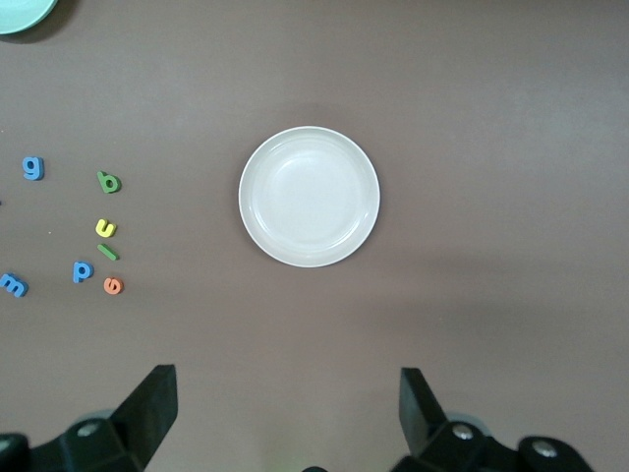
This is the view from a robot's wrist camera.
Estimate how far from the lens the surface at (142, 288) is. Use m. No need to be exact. I'd estimate 0.59 m.
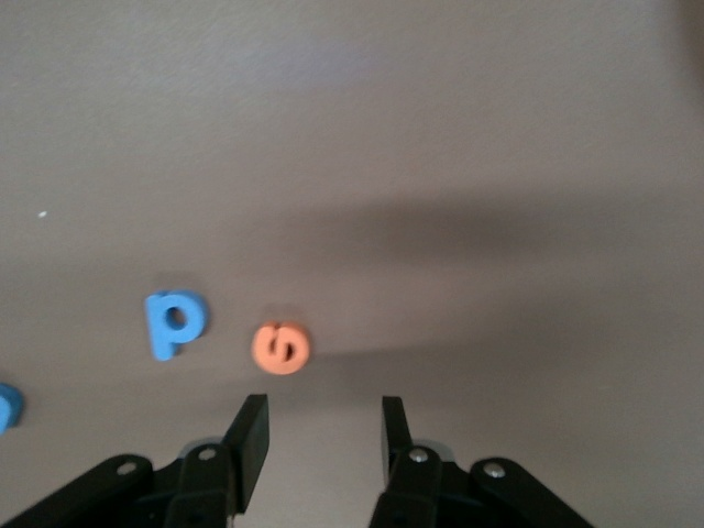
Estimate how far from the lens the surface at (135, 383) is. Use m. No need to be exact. I'd estimate 0.21 m.
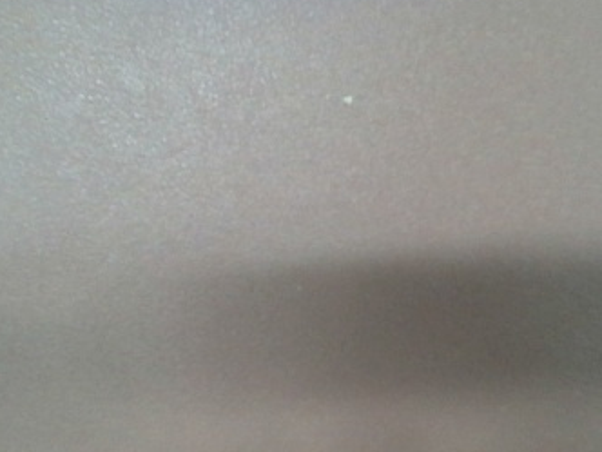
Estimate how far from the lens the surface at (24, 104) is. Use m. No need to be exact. I'd estimate 0.15 m.
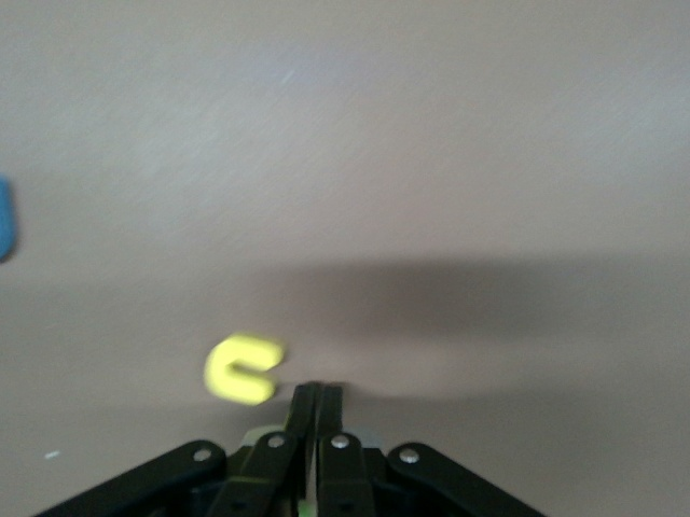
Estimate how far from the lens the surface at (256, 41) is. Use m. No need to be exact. I'd estimate 0.15 m.
